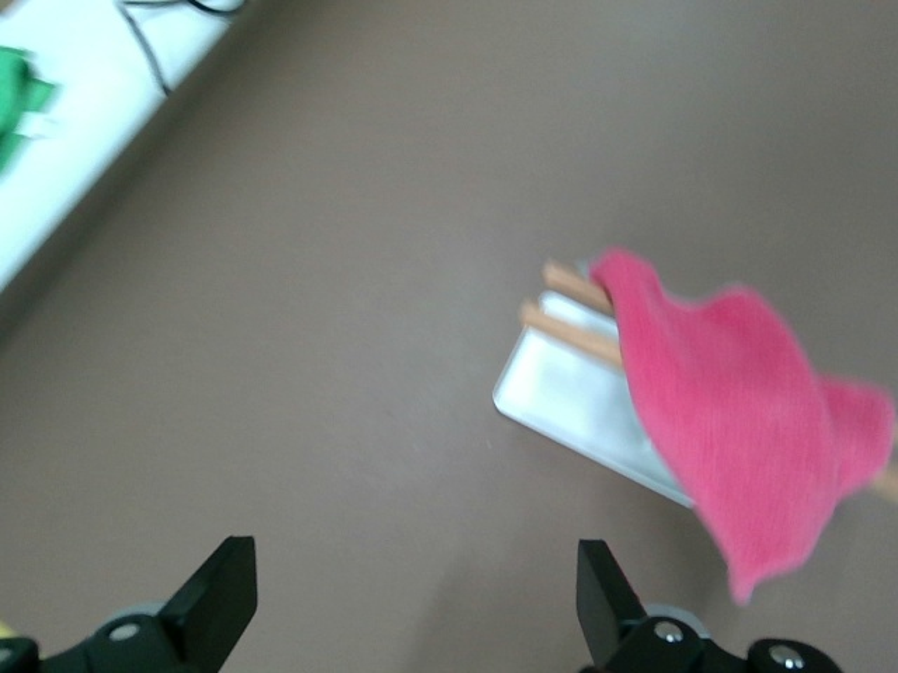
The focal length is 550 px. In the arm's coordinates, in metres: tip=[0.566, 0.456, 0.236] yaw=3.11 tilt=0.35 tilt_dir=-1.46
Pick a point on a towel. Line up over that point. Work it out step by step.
Towel: at (768, 440)
Where the gripper would land: (459, 513)
Error right in the picture ≈ 0.157 m
Error up in the picture ≈ 0.037 m
Picture right, in the arm's axes = (cos(yaw), sin(yaw)) = (cos(3.11), sin(3.11)) = (-1.000, 0.032)
Picture up, in the arm's axes = (-sin(yaw), cos(yaw)) = (-0.032, -1.000)
Move = error right × picture right + error up × picture up = 0.157 × (-1.000, 0.032) + 0.037 × (-0.032, -1.000) = (-0.158, -0.032) m
Target = tip + move = (0.566, 0.456) + (-0.158, -0.032) = (0.408, 0.424) m
Distance to move = √((-0.158)² + (-0.032)²) = 0.161 m
Lined up before moving (within 0.02 m)? 0.161 ≥ 0.02, so no
